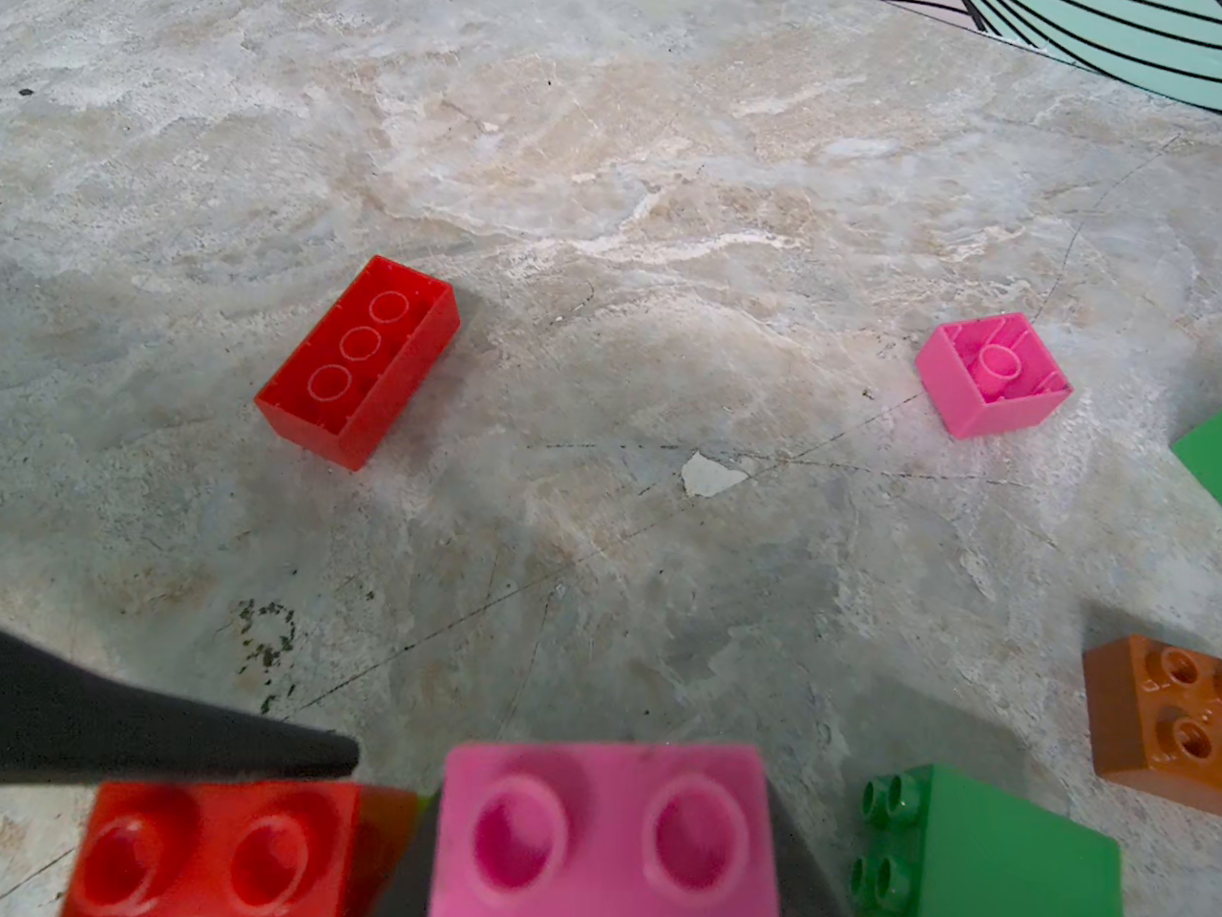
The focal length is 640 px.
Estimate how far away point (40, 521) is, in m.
0.194
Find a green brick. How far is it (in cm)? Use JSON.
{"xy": [982, 872], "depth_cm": 13.2}
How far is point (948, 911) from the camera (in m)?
0.129
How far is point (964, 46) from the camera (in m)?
0.349
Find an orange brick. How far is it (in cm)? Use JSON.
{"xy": [1179, 709], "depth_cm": 16.3}
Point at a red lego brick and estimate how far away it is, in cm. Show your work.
Pixel: (333, 398)
Opposite edges: (300, 444), (419, 273)
Size in pixels = sqrt((419 - 300)**2 + (444 - 273)**2) = 208 px
Physical size ~ 6.7 cm
Distance from the camera = focal length * physical size / size in pixels = 640 * 6.7 / 208 = 20.6 cm
